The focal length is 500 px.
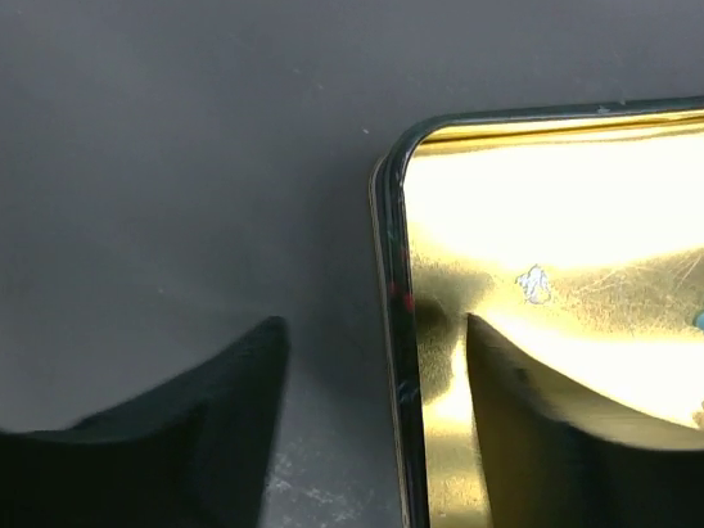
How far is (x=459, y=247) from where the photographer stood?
15.4 cm

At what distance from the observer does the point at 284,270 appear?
15.8cm

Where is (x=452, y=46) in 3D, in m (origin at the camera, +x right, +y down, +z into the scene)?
(0.031, -0.067, 0.153)

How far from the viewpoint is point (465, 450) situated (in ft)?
0.541

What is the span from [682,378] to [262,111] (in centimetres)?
16.3

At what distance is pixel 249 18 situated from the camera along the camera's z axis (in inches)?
5.85

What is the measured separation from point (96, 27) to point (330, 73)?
6.9 cm

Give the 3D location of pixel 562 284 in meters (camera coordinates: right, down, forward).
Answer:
(0.068, 0.007, 0.159)

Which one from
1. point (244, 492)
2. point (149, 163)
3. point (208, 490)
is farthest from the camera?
point (149, 163)

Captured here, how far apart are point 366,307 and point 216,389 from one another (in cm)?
7.6

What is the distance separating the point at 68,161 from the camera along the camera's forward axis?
151 millimetres

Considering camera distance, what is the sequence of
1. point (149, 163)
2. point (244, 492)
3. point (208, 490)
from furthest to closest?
point (149, 163) > point (244, 492) > point (208, 490)

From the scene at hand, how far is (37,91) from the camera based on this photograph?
0.485 feet

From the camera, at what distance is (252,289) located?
158 millimetres

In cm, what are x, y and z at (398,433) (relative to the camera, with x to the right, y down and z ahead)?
(1.4, 5.2, 15.3)

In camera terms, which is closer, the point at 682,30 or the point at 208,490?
the point at 208,490

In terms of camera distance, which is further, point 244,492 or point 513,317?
point 513,317

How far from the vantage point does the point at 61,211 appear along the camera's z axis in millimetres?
152

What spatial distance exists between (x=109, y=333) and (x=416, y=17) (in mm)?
136

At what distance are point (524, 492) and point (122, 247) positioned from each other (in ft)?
0.424

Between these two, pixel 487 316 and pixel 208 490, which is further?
pixel 487 316

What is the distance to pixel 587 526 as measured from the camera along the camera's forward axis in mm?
62

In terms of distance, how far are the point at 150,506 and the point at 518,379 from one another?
65mm
